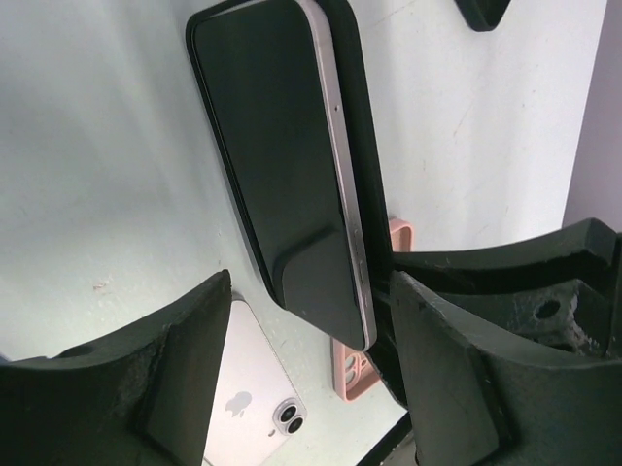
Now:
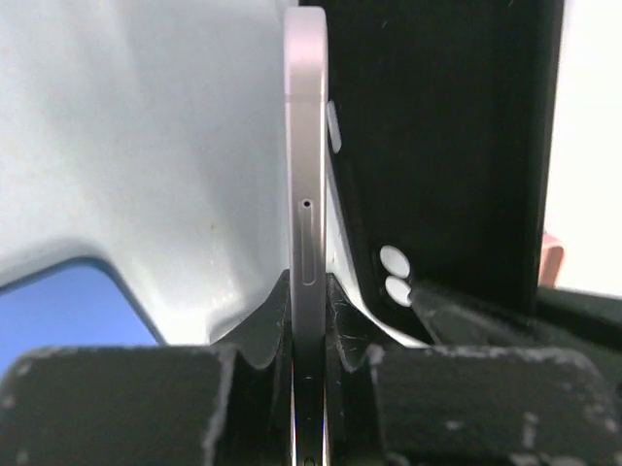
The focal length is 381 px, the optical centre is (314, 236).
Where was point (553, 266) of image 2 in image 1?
[407, 243]
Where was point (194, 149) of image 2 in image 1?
[61, 227]
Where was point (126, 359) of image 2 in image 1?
on the gripper
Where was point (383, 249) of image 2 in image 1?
moved
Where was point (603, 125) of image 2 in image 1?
[419, 126]
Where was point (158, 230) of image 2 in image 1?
[41, 307]
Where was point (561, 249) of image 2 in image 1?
[409, 228]
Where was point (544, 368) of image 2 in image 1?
on the gripper
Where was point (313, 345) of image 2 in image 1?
moved
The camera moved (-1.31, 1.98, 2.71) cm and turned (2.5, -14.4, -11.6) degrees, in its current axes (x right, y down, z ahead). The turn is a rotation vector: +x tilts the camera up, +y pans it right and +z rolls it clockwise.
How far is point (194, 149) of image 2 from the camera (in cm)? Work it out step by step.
Match in image 1: (61, 227)
Lens distortion: small
Without the rotation = (61, 227) rotated by (-2.5, 14.4, 11.6) degrees = (186, 208)
Disparity in y = 208 - 149 = 59 px
Pixels from centre = 208 - 236 = -28 px
Depth = (focal length * move down - pixels from centre * move ahead) / disparity = (381 * 1.98 - (-28) * 2.71) / 59 = (754.38 - (-75.88)) / 59 = 830.26 / 59 = 14.1 cm
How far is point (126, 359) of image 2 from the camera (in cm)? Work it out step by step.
Match in image 1: it moves with the camera, so can't triangulate
Depth by eye: about 3.4 cm
